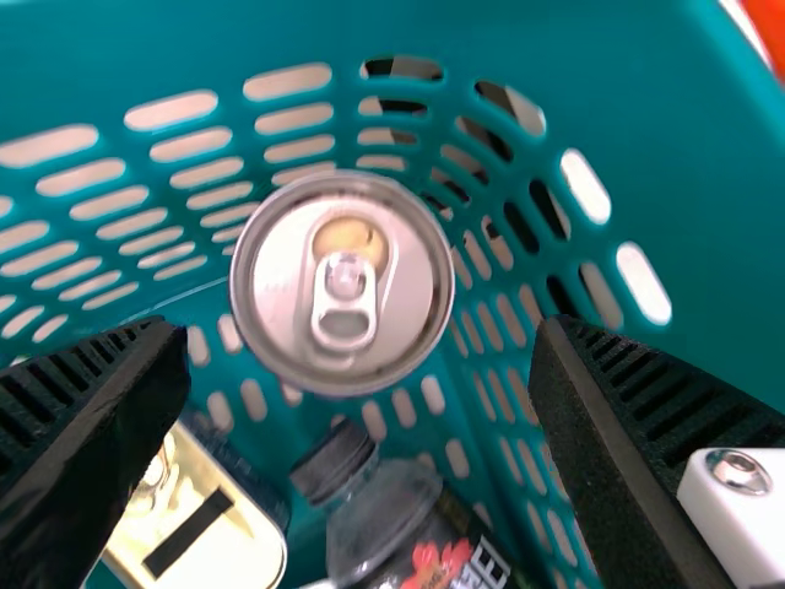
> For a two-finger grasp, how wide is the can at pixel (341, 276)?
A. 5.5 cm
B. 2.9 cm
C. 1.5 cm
A
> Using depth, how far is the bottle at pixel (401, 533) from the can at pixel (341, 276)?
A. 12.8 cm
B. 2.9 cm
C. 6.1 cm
A
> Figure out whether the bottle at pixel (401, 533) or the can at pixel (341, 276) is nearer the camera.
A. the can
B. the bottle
A
